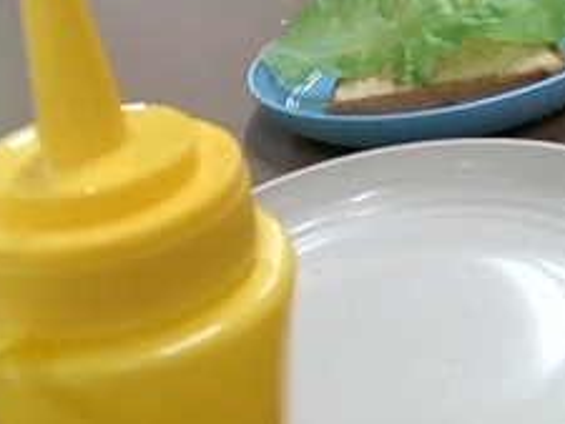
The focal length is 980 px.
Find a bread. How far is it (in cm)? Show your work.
Position in the image: (480, 74)
Opposite edges: (330, 112), (557, 49)
Size in the image = sqrt((557 - 330)**2 + (112 - 49)**2) = 236 px
Actual size ~ 11.2 cm
Depth = focal length * actual size / size in the image = 980 * 11.2 / 236 = 46.5 cm
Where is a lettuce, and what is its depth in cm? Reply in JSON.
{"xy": [392, 26], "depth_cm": 50.3}
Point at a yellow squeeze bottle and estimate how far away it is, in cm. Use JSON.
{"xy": [119, 257], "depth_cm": 9.7}
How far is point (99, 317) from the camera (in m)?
0.099
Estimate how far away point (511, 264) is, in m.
0.342
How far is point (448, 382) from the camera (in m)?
0.295
